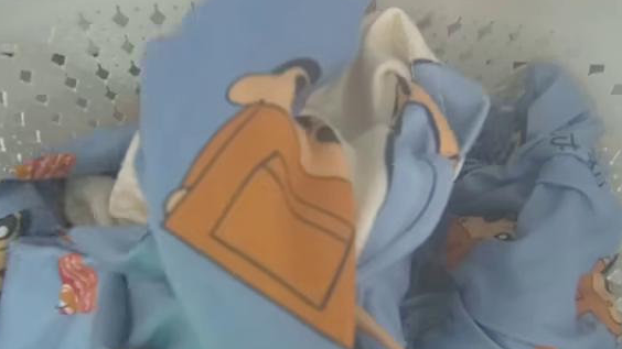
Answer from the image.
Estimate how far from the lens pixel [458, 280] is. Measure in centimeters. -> about 22.4 centimeters
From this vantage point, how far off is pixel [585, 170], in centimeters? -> about 22.9 centimeters
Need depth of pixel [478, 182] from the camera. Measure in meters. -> about 0.254 meters
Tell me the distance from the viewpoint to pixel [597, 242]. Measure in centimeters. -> about 22.5 centimeters
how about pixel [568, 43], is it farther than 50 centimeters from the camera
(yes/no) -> no
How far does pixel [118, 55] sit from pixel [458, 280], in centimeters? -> about 16.4 centimeters
